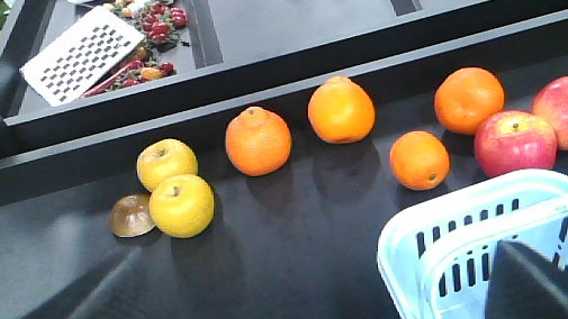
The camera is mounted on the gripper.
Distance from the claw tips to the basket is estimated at 0.257 m.
